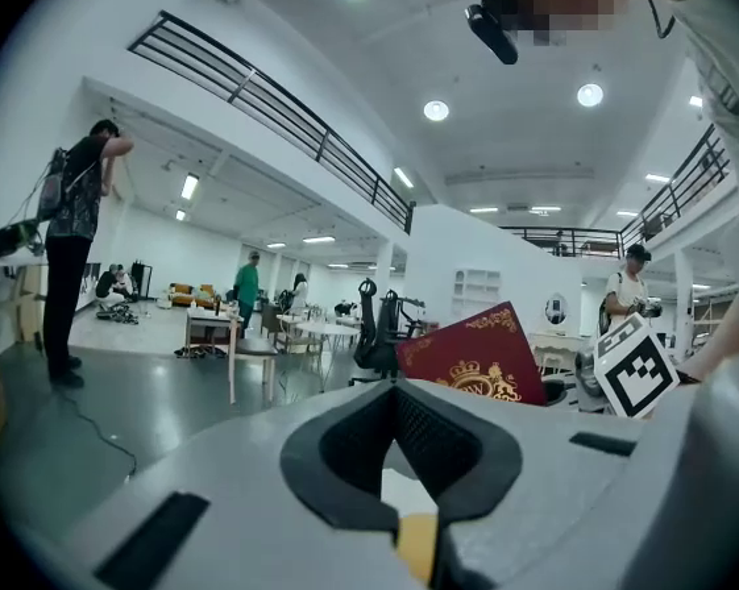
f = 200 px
Work out how much farther the spot at (436, 257) lies from the camera than the spot at (254, 375) does. 2.65 metres
From the camera, how far is the spot at (232, 335)? 1.34 metres
How far does the spot at (215, 171) lie from the point of view of this shot? 2.40 metres
Range to the spot at (389, 195)? 4.51 metres
Depth reading at the spot at (439, 150)? 5.22 metres
Compute the depth of the spot at (447, 262) in camera coordinates. 4.35 metres
What's the spatial distance between the spot at (254, 375) and the spot at (436, 257)? 4.23 metres
Next, the distance between the spot at (439, 150) and the spot at (215, 171). 6.08 metres
